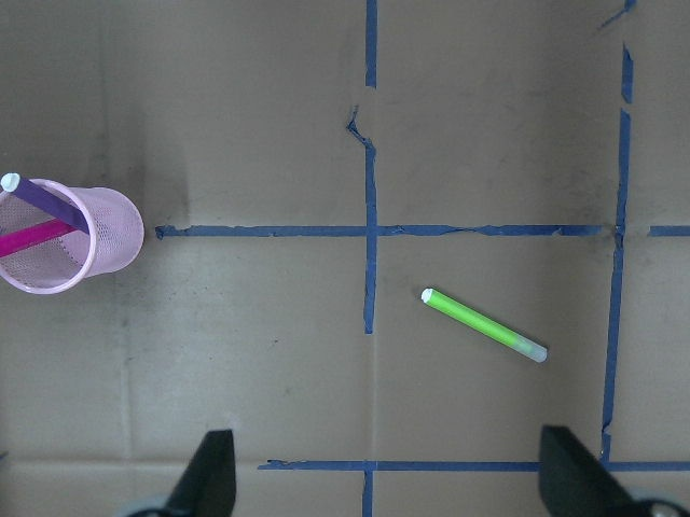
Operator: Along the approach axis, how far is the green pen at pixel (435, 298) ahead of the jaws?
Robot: about 0.316 m
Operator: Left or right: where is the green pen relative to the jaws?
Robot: right
